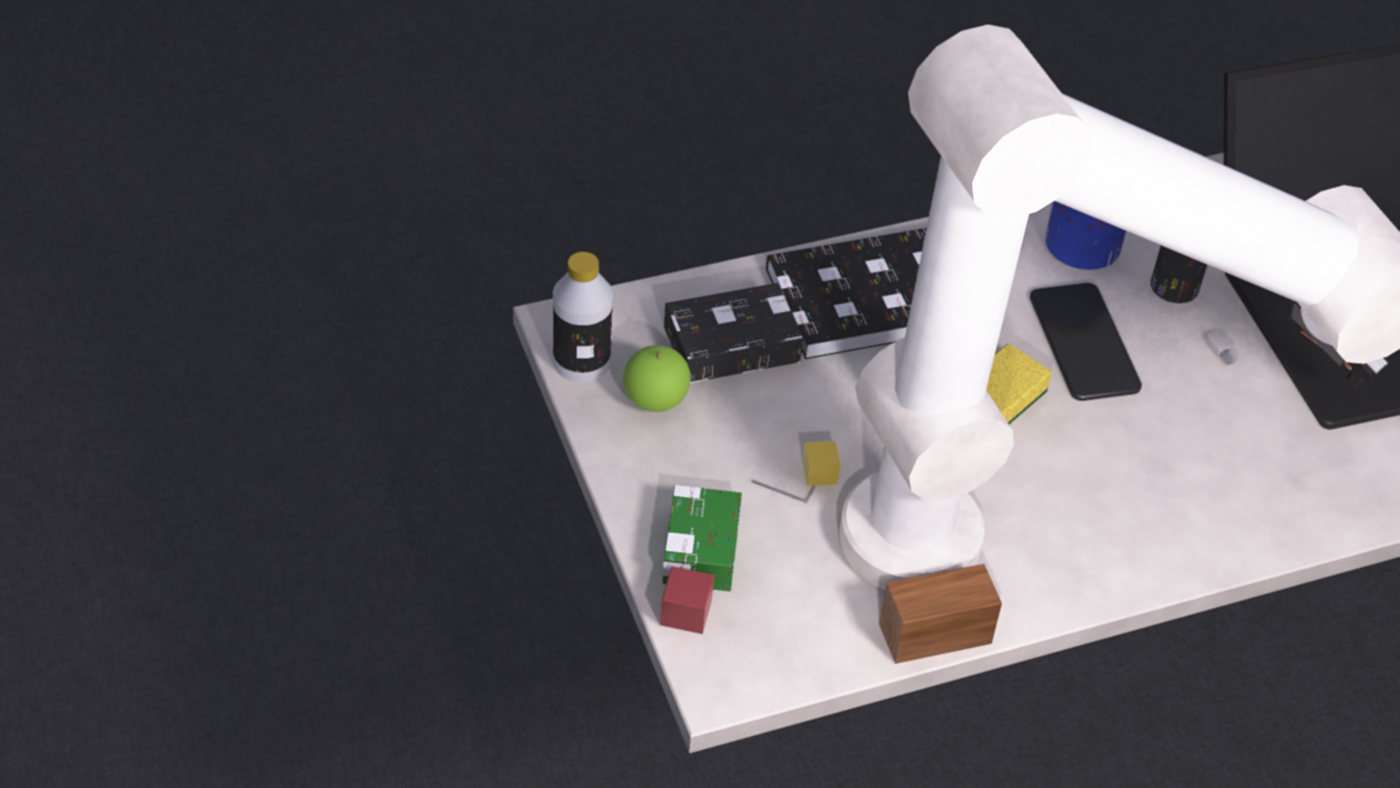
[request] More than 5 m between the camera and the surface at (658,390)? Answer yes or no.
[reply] no
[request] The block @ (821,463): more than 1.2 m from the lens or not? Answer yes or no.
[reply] yes
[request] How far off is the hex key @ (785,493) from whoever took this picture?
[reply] around 2.21 m
